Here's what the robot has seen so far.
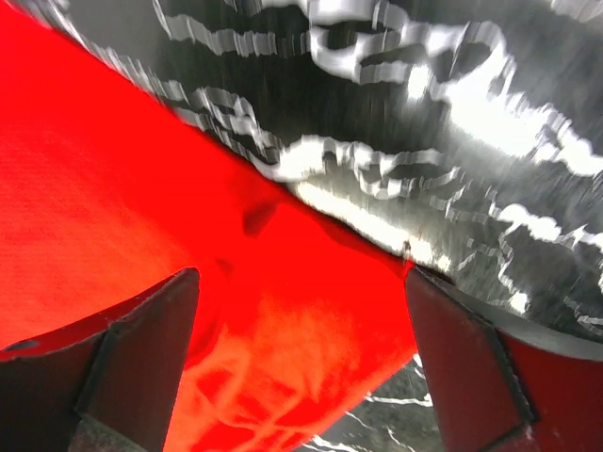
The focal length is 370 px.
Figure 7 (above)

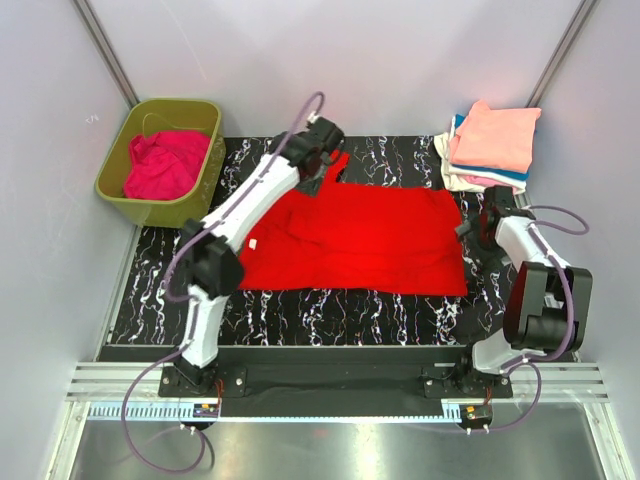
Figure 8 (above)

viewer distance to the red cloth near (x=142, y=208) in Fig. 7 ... 19.5 centimetres.
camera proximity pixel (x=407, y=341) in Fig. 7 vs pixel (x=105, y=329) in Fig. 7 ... Pixel (x=105, y=329) in Fig. 7.
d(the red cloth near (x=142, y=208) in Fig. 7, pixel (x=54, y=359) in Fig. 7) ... 14.1 centimetres.
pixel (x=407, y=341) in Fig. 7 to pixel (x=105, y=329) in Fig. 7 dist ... 16.7 centimetres.
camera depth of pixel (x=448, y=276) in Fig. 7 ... 18.9 centimetres.
